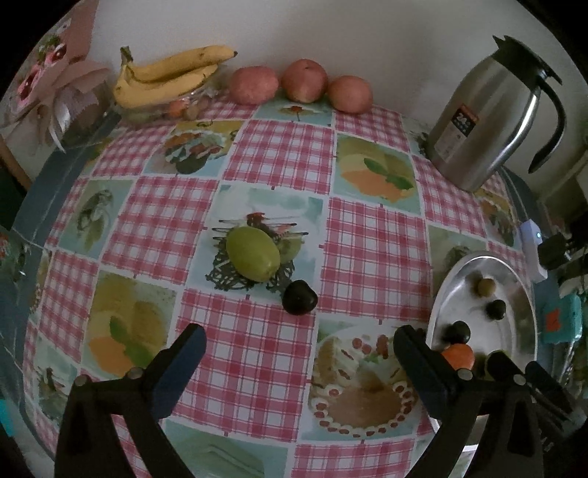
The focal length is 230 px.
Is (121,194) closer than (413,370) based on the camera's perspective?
No

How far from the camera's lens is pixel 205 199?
0.731 feet

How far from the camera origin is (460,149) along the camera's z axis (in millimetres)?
228

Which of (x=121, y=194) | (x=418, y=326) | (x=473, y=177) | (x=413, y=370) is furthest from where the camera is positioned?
(x=473, y=177)

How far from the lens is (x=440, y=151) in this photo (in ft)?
0.85

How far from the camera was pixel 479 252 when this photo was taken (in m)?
0.19

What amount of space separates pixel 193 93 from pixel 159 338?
30.9cm

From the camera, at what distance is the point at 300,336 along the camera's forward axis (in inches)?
7.23

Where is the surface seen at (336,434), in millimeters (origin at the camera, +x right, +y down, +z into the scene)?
(34, 153, 152)

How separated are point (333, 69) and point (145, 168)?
0.33m

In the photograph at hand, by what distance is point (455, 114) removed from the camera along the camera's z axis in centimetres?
20.6

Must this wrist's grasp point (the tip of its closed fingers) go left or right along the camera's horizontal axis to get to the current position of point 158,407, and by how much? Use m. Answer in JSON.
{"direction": "left", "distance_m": 0.049}

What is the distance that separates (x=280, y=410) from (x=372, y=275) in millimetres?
149

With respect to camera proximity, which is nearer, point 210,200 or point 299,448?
point 299,448

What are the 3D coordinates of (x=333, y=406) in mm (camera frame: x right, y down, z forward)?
(31, 127, 162)

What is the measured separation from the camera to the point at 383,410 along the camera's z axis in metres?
0.16

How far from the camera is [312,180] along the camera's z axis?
0.24 metres

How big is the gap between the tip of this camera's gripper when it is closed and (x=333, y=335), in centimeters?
7.1

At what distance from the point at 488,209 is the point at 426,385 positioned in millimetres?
357

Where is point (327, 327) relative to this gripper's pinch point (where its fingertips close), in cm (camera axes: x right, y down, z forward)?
(2.6, 2.4, 5.8)

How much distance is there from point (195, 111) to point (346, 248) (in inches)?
11.77

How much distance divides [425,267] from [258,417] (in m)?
0.22

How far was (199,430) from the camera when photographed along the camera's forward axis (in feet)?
0.46

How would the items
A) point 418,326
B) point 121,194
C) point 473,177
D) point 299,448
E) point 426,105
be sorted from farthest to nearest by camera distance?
point 426,105 > point 473,177 > point 121,194 > point 418,326 > point 299,448

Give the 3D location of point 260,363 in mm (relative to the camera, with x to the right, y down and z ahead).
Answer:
(-31, 87, 172)

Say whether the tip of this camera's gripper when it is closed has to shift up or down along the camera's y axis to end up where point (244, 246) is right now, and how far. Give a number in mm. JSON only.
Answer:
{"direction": "up", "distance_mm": 44}

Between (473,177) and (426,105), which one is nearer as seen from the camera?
(473,177)
